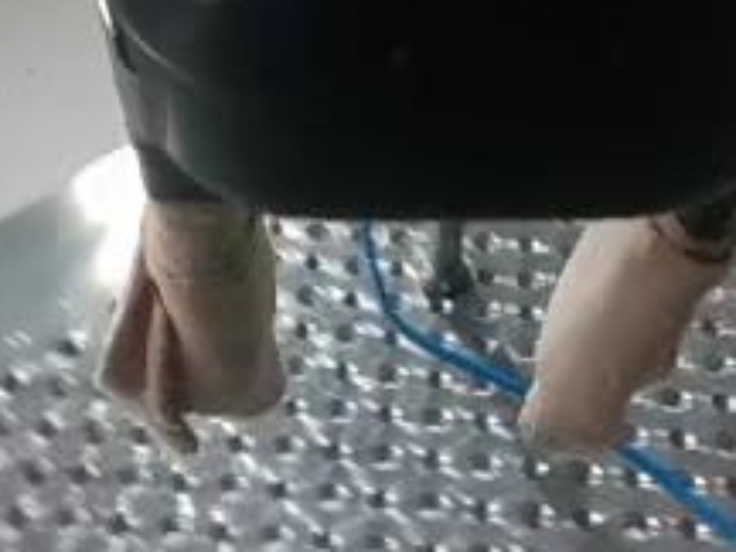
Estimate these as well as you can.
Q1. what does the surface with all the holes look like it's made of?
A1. shiny metal

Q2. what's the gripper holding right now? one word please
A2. nothing

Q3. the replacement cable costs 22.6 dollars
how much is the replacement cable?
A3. 22.6 dollars

Q4. Distance from camera: which is greater, the post at (x=451, y=264) or point (x=362, y=523)? Answer in JSON.
A4. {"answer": "post at (x=451, y=264)"}

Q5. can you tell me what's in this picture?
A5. a black gripper with two tan fingers is over a shiny surface full of holes, with a blue cable running across it.

Q6. Give me the depth of point (x=437, y=352). Give it in cm. Answer in JSON.
A6. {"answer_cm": 31.8}

